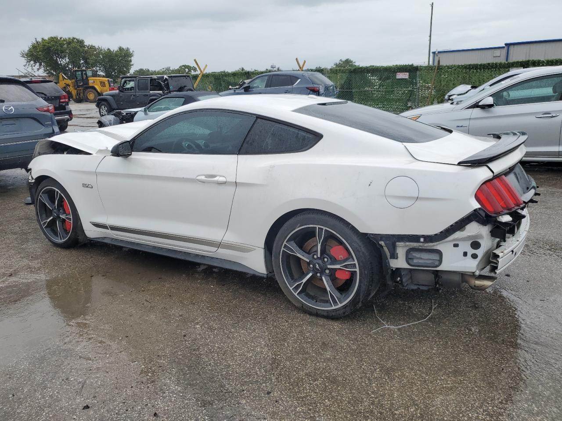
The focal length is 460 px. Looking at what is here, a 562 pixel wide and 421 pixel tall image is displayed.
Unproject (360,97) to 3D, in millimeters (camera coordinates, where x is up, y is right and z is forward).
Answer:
(4430, 3094, 18000)

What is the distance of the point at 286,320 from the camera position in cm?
324

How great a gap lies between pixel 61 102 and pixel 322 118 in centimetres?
1223

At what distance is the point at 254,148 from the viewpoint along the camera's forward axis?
3365mm

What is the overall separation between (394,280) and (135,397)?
67.2 inches

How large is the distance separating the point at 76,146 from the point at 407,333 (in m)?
3.52

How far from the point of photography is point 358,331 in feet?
10.0

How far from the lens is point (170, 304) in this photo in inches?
139

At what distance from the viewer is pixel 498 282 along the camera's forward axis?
3.69 m

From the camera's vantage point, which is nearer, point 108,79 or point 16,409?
point 16,409

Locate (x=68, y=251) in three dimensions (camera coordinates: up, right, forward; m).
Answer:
(-0.43, -2.18, 4.73)

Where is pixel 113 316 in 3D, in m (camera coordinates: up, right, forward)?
(-0.78, -1.23, 3.39)

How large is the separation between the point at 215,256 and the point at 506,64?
1552cm

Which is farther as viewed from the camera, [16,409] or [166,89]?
[166,89]

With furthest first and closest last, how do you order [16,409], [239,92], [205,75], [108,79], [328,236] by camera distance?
[108,79], [205,75], [239,92], [328,236], [16,409]

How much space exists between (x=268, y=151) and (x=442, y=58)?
160ft

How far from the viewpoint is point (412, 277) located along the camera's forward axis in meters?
2.94

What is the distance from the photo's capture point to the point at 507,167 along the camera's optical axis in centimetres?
291

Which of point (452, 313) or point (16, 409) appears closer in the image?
point (16, 409)

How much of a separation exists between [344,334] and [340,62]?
66.6 m

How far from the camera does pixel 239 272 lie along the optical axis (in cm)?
418

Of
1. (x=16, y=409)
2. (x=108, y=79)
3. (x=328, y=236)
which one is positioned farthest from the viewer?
(x=108, y=79)

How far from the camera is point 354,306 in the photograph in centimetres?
306
